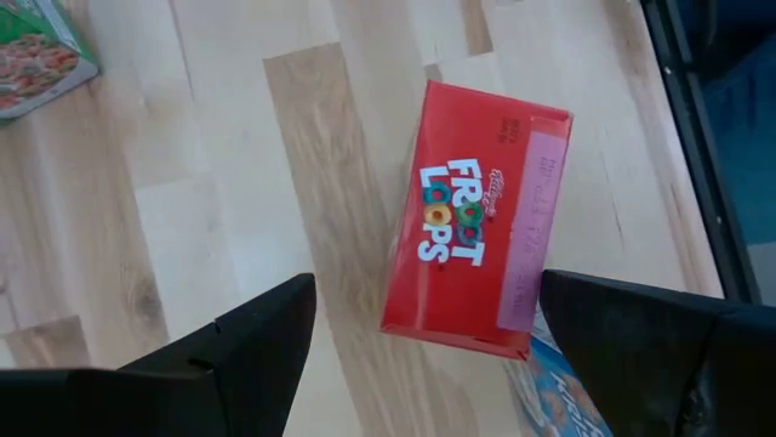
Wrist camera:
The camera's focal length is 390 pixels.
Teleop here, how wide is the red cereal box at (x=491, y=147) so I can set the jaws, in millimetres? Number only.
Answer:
41
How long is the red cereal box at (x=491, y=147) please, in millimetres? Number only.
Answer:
71
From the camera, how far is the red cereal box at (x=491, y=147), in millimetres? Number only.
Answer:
111
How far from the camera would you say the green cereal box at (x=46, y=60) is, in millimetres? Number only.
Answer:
194
